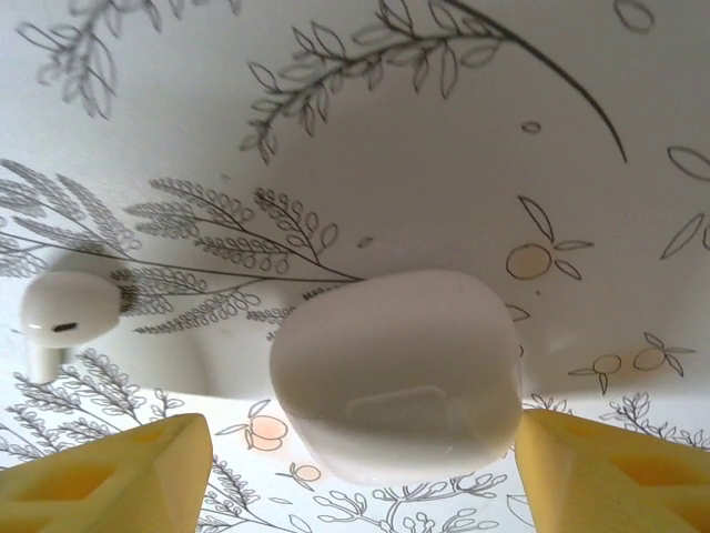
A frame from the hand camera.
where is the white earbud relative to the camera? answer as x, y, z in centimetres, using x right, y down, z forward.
[-5.2, 0.7, 7.8]
